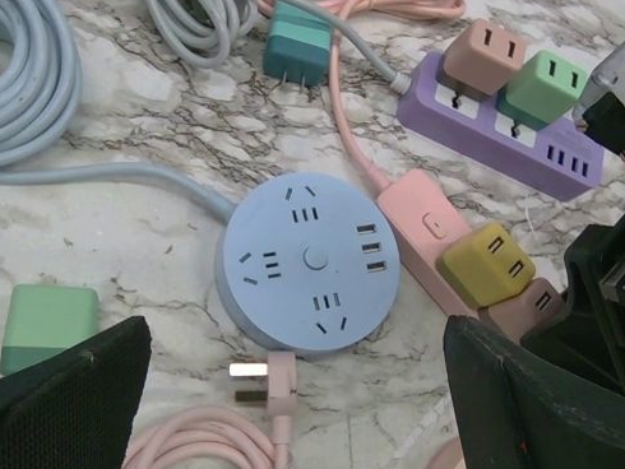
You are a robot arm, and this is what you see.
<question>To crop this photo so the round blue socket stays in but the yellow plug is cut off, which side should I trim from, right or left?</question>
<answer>right</answer>
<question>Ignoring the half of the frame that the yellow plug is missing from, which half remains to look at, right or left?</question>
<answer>right</answer>
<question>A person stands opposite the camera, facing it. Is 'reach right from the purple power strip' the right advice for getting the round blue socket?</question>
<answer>yes</answer>
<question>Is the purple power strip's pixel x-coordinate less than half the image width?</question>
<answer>no</answer>
